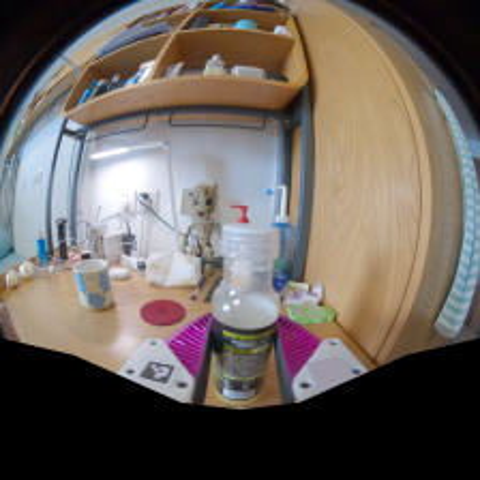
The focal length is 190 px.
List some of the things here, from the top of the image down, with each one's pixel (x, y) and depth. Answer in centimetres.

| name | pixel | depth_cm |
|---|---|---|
| groot figurine | [204, 198] | 46.9 |
| blue bottle | [283, 262] | 51.4 |
| white tissue pack | [172, 268] | 43.0 |
| white computer mouse | [116, 273] | 41.3 |
| blue and white cup | [91, 275] | 24.3 |
| red round coaster | [159, 311] | 30.9 |

